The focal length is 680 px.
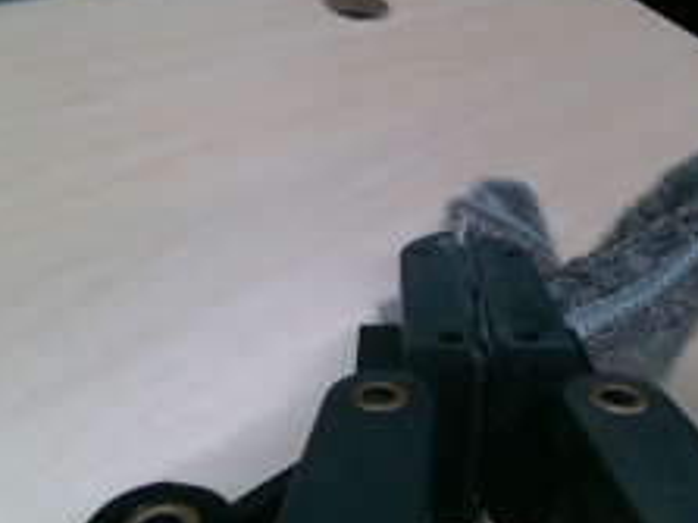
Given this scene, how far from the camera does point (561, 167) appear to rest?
406mm

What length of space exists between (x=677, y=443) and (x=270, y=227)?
0.290 metres

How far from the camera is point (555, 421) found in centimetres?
7.2

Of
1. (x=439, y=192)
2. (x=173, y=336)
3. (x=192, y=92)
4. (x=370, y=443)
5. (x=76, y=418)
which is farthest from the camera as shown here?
(x=192, y=92)

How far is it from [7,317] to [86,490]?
86mm

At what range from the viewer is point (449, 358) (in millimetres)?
81

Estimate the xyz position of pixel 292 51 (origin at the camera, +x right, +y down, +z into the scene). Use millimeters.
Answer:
(-36, -139, 453)

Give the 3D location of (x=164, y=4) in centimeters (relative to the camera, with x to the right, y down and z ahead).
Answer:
(-12.5, -17.5, 47.1)

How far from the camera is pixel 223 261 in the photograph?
12.74 inches

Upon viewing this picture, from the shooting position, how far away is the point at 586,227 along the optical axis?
1.217ft

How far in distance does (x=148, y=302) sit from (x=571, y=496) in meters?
0.256

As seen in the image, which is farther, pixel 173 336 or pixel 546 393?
pixel 173 336

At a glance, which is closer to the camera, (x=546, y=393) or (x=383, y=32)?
(x=546, y=393)

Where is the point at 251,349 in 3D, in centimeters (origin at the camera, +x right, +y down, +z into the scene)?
(-4.0, 3.7, 29.3)

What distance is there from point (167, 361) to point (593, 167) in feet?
0.905

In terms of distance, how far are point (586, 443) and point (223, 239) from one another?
0.927 feet

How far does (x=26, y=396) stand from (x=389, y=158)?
221 millimetres

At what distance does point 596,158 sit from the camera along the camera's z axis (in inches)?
16.43

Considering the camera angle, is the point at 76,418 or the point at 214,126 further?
the point at 214,126

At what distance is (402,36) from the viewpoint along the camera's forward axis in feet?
1.590

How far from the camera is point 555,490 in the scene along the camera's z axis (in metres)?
0.078

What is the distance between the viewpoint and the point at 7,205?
1.086 ft

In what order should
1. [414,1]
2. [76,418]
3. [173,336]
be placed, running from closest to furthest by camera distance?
[76,418], [173,336], [414,1]
